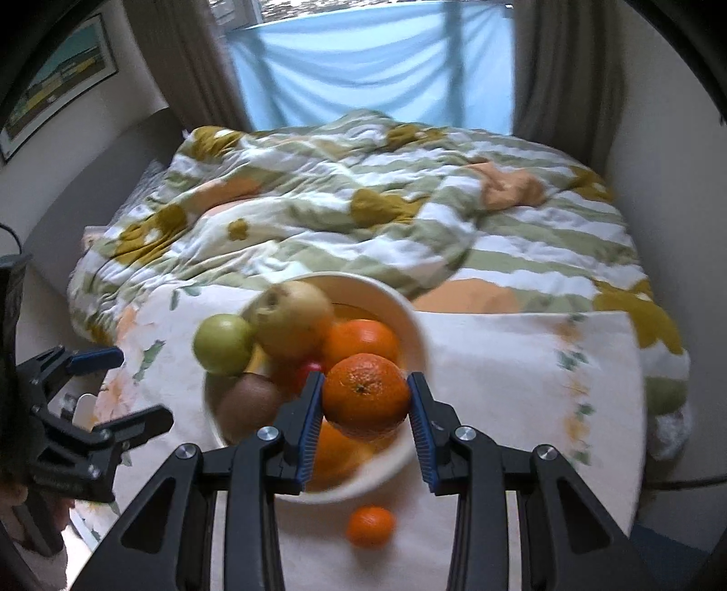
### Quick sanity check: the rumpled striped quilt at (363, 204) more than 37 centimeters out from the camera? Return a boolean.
True

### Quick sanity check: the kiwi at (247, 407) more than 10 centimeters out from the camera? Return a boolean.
True

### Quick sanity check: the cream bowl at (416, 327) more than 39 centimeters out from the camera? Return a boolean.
False

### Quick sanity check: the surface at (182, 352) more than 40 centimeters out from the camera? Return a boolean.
False

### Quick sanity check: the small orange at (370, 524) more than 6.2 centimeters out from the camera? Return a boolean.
True

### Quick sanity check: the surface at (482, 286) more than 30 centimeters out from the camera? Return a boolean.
True

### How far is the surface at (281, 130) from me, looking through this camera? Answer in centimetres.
Somewhere near 105.5 centimeters.

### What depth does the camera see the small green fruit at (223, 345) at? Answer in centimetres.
About 19.5 centimeters from the camera.

